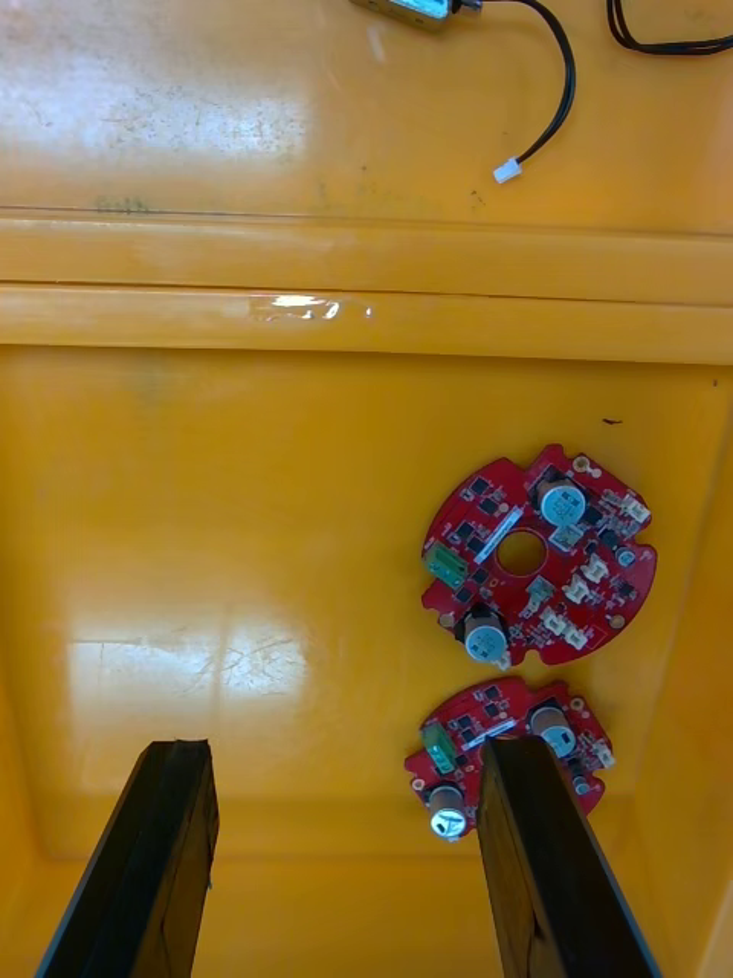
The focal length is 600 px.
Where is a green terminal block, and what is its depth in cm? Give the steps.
Position in the image: (439, 561)
Edges: (428, 552), (465, 579)
Apparent span = √((465 - 428)² + (579 - 552)²) = 46 px
True span ≈ 1.7 cm
Distance = focal length × true span / apparent span = 600 × 1.7 / 46 = 22.2 cm
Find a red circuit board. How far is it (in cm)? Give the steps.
Position in the image: (480, 514)
Edges: (451, 496), (628, 624)
Apparent span = √((628 - 451)² + (624 - 496)²) = 218 px
True span ≈ 9.2 cm
Distance = focal length × true span / apparent span = 600 × 9.2 / 218 = 25.3 cm
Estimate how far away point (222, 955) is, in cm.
27.8
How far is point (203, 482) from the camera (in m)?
0.236
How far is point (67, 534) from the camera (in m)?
0.244
